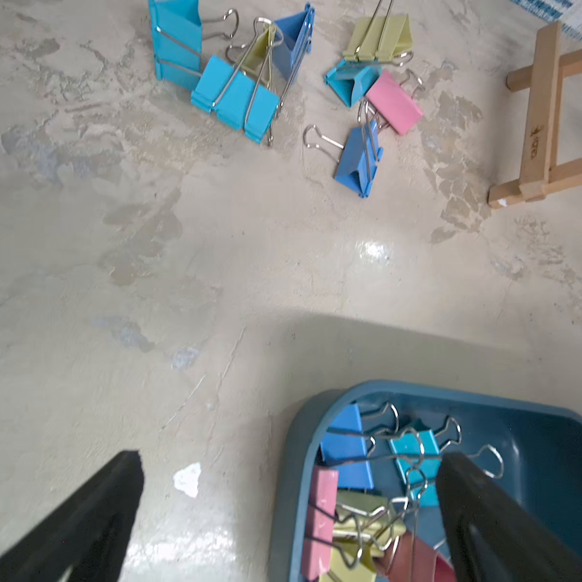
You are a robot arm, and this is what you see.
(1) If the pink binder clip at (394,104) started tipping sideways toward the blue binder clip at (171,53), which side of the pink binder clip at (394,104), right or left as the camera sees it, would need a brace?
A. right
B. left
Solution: B
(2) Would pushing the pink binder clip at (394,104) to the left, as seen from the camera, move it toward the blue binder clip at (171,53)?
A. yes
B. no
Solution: A
